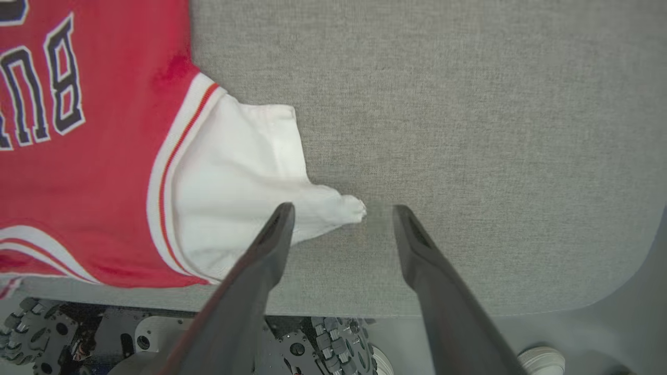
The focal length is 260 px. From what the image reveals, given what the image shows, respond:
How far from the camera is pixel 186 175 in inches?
5.64

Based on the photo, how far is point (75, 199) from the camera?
158 millimetres

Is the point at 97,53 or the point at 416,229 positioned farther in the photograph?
the point at 97,53

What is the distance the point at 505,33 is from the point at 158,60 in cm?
20.8

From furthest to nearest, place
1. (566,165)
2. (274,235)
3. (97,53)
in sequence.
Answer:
(566,165), (97,53), (274,235)

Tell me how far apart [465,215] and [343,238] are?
0.281 ft

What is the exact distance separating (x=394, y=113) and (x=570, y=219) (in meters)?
0.152

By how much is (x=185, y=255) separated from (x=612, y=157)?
0.970ft

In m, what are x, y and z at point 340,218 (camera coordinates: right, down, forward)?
(0.005, 0.020, 0.158)

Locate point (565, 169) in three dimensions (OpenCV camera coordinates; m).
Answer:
(0.160, -0.011, 0.170)

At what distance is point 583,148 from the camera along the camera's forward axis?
0.553ft

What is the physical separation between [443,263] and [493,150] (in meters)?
0.121

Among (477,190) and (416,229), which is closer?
(416,229)

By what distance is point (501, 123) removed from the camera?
0.534ft

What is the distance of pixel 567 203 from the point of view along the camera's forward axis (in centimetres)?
17.6

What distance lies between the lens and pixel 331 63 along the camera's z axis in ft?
0.498

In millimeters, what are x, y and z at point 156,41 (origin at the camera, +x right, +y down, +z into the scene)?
(-99, -81, 139)

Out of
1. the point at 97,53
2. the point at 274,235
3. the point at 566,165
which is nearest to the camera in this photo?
the point at 274,235

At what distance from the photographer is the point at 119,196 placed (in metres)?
0.153

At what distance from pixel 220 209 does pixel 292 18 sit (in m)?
0.120

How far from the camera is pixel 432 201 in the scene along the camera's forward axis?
6.76 inches

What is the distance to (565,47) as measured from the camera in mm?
157
